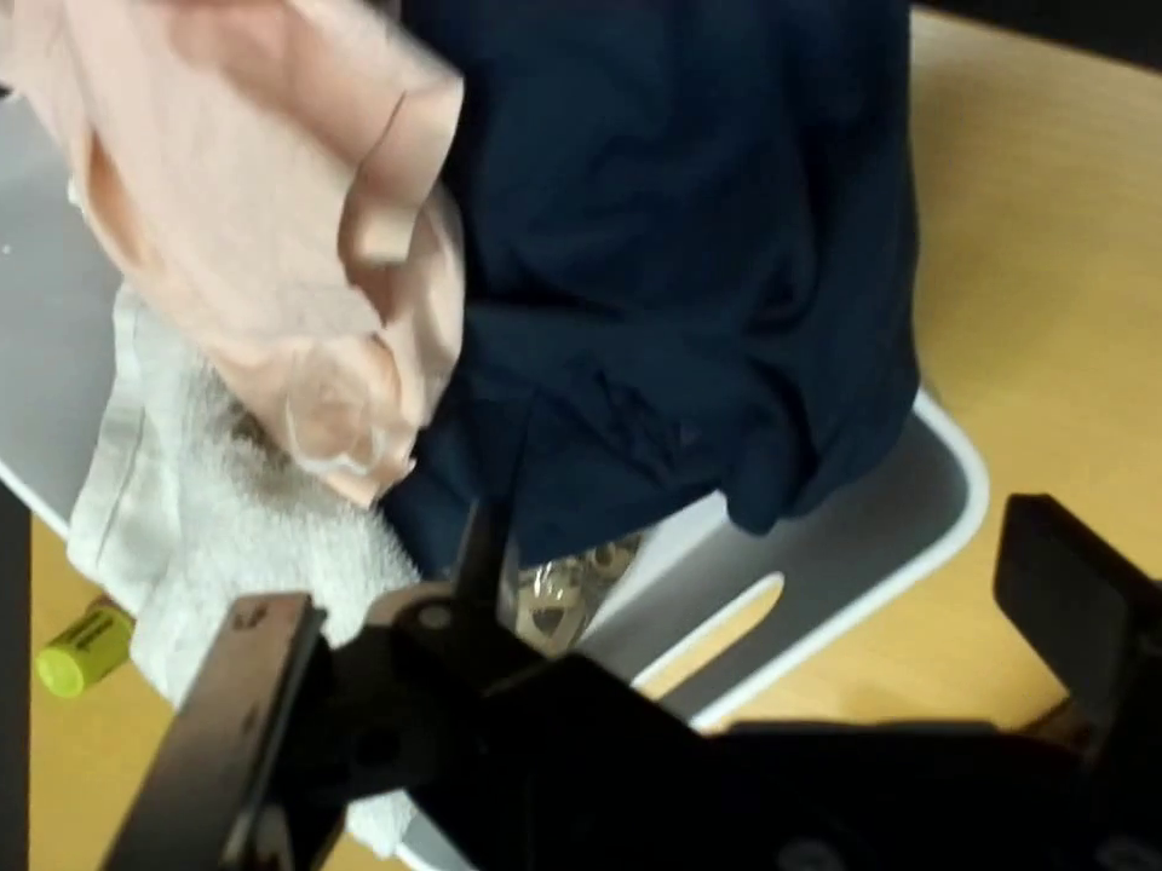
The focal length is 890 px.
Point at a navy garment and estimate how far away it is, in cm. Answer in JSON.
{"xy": [678, 173], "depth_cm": 23.7}
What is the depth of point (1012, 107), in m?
0.370
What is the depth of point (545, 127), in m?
0.247
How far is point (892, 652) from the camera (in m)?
0.469
